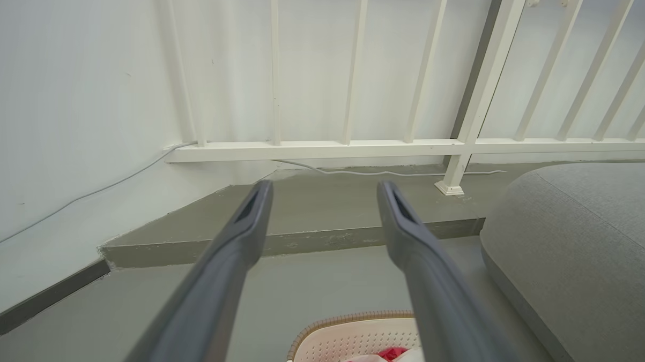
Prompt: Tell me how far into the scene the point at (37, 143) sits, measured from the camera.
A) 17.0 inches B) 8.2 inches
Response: A

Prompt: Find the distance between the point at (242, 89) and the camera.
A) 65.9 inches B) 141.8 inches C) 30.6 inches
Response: C

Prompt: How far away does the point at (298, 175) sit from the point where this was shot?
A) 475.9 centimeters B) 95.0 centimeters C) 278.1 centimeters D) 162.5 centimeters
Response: B

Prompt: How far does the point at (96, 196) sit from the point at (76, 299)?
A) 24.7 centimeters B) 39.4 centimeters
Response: A

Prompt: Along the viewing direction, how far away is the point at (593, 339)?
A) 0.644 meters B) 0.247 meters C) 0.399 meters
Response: C

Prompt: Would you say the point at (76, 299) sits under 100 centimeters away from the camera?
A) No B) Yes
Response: B

